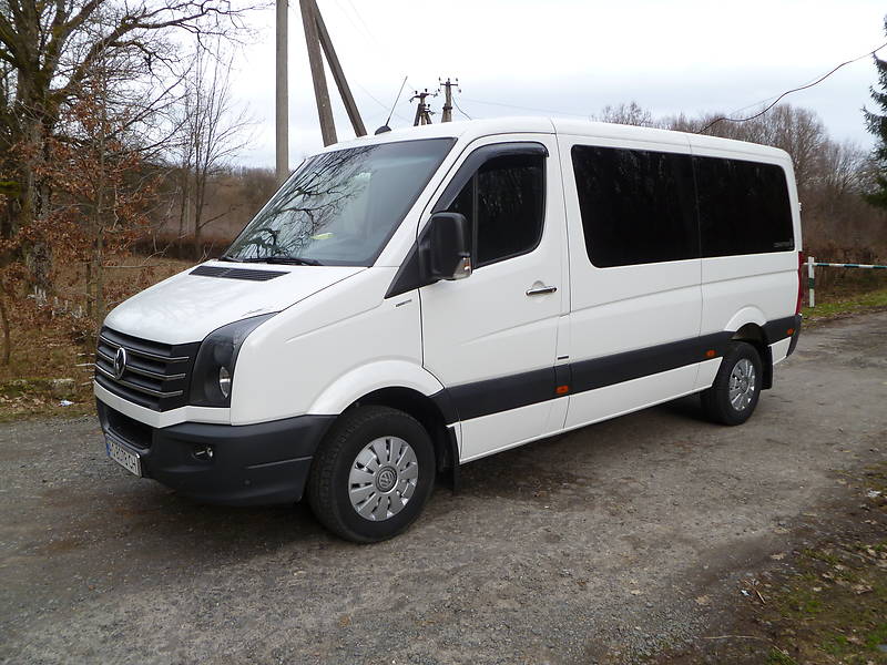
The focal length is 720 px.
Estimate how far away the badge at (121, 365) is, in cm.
364.5
